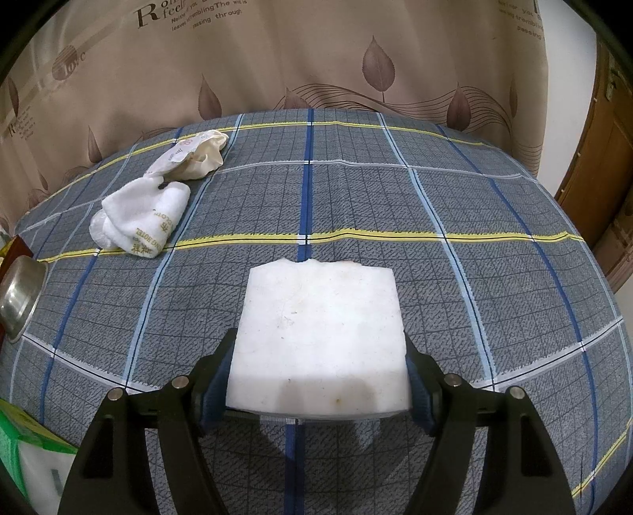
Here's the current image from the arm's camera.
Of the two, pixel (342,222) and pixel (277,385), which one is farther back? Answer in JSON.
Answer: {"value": "pixel (342,222)"}
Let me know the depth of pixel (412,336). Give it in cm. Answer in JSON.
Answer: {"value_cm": 11.7}
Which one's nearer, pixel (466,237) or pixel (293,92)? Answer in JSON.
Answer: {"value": "pixel (466,237)"}
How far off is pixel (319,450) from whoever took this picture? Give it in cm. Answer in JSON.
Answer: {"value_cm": 8.4}
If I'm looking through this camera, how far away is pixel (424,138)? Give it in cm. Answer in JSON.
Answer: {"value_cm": 27.7}
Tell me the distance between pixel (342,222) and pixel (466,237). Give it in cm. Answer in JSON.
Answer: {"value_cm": 9.8}
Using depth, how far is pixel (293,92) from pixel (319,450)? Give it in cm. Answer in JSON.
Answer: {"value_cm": 40.7}
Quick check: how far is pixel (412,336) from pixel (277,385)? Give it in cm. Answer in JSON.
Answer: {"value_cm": 7.5}
